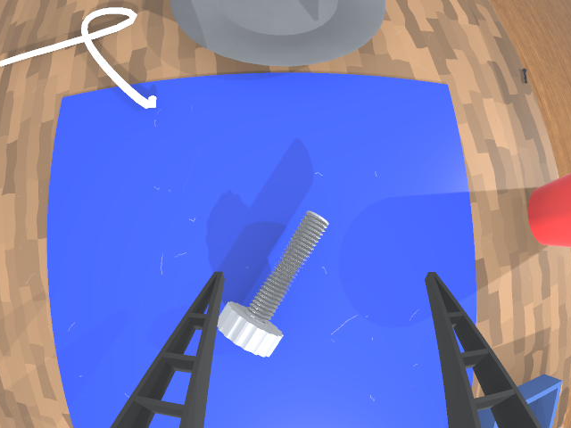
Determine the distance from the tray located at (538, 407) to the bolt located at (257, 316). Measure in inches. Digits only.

11.9

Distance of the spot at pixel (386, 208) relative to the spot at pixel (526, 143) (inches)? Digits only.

6.9

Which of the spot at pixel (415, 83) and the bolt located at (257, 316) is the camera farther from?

spot at pixel (415, 83)

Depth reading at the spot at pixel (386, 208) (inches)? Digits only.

8.3

